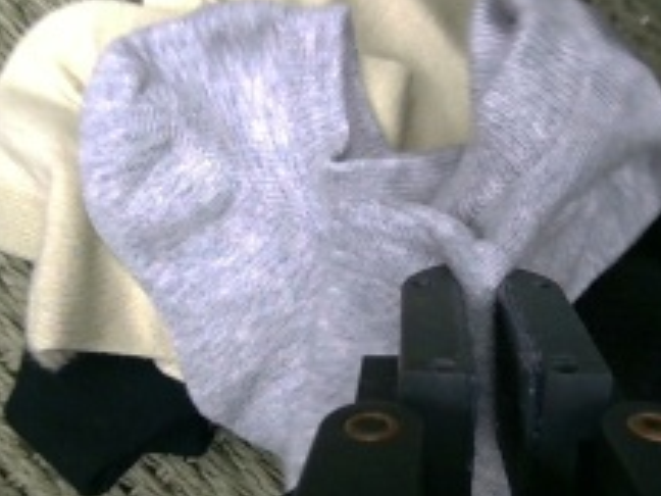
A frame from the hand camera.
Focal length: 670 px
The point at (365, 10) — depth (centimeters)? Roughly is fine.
16 centimeters.

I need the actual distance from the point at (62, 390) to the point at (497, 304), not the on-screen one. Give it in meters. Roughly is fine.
0.11 meters.

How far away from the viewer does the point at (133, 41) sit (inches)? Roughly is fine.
6 inches.

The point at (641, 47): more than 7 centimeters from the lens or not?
Yep.

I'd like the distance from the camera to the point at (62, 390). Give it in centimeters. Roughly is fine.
16 centimeters.

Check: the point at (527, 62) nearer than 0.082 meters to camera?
Nope.

